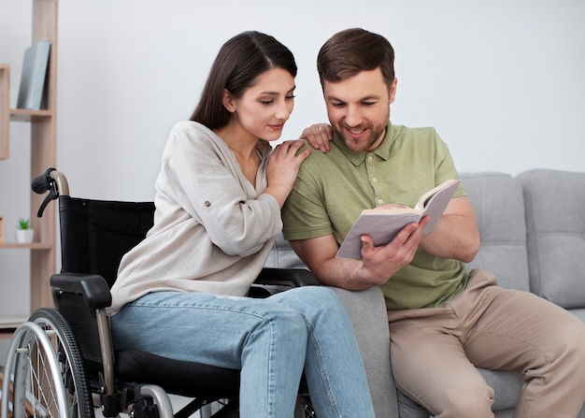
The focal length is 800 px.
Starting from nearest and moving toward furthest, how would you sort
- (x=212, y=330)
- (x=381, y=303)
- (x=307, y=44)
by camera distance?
(x=212, y=330) → (x=381, y=303) → (x=307, y=44)

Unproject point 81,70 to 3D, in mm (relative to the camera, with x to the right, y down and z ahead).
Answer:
(-848, -556, 3225)

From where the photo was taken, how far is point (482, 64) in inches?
150

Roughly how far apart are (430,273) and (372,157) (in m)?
0.34

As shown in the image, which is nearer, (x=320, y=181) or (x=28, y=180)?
(x=320, y=181)

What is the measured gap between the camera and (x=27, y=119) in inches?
120

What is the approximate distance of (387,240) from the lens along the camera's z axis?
1846 mm

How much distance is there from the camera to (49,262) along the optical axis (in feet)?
9.75

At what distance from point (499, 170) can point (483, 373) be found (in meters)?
1.93

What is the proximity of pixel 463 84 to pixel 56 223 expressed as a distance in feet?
6.42

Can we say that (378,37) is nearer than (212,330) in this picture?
No

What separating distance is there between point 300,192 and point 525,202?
3.96 feet

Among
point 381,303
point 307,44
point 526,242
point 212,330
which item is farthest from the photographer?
point 307,44

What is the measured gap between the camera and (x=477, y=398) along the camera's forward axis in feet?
5.84

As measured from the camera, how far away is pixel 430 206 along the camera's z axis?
175cm

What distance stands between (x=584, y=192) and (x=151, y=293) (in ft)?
6.10

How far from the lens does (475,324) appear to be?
2.06 meters

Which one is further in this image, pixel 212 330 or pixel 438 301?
pixel 438 301

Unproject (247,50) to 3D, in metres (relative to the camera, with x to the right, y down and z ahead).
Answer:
(-0.11, -0.37, 1.89)

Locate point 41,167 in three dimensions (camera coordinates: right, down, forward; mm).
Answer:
(-951, -156, 3039)

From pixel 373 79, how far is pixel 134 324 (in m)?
0.86

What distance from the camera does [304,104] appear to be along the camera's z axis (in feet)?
11.6

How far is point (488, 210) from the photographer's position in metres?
2.83
